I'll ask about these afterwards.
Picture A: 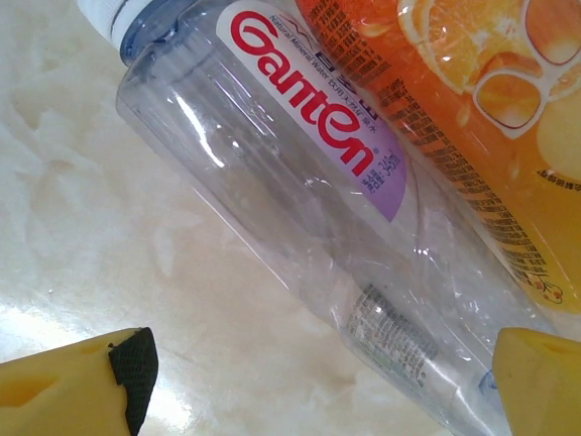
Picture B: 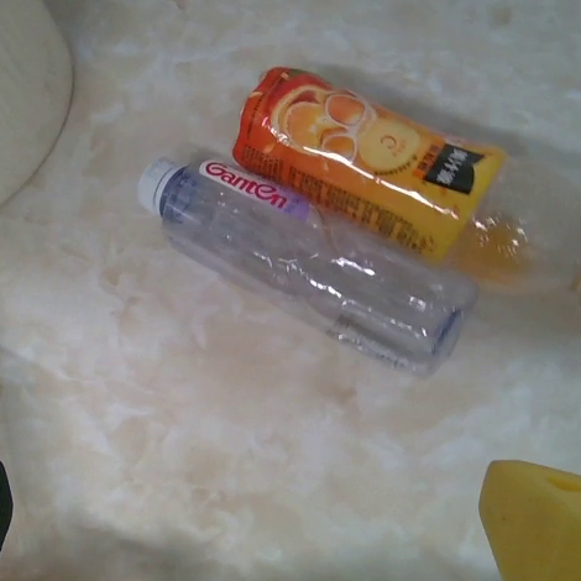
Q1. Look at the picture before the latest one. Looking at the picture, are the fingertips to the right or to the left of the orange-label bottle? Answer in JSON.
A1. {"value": "left"}

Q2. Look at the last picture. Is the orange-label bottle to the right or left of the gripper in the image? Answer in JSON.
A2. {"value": "right"}

